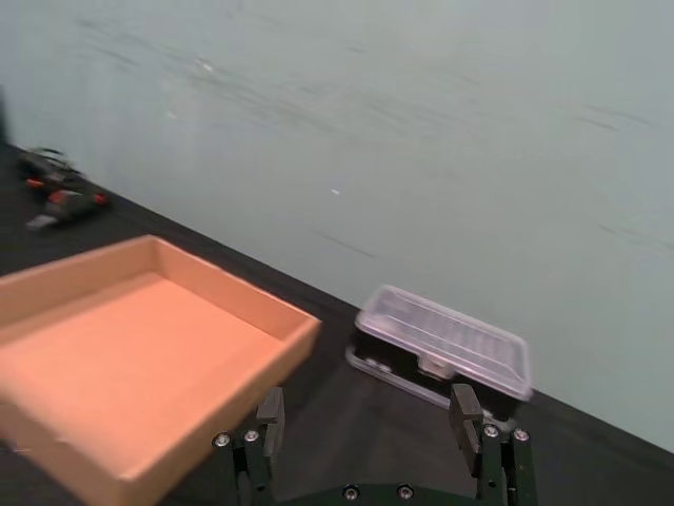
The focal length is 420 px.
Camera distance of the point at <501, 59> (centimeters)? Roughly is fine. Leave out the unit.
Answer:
58
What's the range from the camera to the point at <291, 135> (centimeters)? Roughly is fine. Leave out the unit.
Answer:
75
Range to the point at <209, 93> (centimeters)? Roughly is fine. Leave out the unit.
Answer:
80
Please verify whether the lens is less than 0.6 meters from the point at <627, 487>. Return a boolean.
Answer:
true
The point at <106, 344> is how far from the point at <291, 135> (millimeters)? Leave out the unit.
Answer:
519
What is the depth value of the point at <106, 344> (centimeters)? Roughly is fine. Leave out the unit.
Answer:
33
